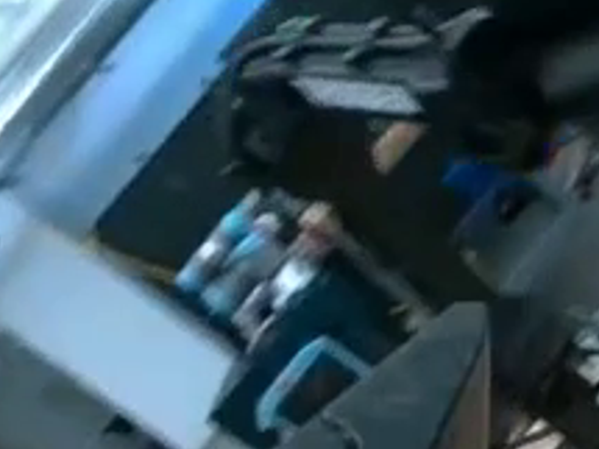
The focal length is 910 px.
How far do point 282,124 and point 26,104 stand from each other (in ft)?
13.560

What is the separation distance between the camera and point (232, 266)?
2797mm

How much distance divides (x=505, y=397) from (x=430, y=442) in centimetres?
67.0

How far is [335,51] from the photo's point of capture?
1.602ft

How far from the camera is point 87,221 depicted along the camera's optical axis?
465.1 centimetres

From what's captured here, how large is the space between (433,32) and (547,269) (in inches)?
126.50

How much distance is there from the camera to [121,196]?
460.5 centimetres

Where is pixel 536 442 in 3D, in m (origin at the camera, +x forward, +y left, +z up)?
(0.838, -0.225, -0.207)

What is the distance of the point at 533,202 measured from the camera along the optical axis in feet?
11.350

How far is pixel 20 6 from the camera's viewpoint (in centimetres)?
430.0

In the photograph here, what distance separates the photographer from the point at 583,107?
0.323m

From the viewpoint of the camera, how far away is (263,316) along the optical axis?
2.826 m

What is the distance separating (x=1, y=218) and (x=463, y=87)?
186.55 inches

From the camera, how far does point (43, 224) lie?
479.4 cm

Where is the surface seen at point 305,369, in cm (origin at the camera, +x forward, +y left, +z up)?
(267.9, -3.2, -41.5)

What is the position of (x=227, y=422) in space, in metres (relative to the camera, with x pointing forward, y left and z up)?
(2.775, 0.191, -0.575)
